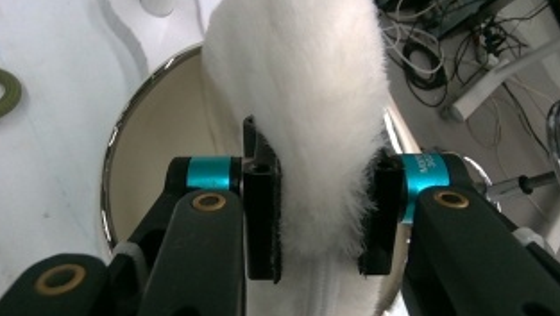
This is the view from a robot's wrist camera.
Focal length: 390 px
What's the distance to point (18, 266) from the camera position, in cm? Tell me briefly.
Roughly 17.6 centimetres from the viewpoint.

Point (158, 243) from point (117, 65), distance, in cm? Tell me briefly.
Approximately 18.3 centimetres.

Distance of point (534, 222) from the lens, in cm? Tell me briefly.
Maybe 147.1 centimetres.

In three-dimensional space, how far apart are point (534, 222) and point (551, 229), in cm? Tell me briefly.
Close to 8.3 centimetres.

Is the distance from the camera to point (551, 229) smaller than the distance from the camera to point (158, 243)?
No.

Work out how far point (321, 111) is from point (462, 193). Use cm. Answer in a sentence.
It comes to 3.5 centimetres.

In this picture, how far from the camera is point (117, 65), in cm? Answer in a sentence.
Point (117, 65) sits about 22.9 centimetres away.

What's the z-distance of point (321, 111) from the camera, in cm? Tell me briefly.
About 9.0 centimetres.

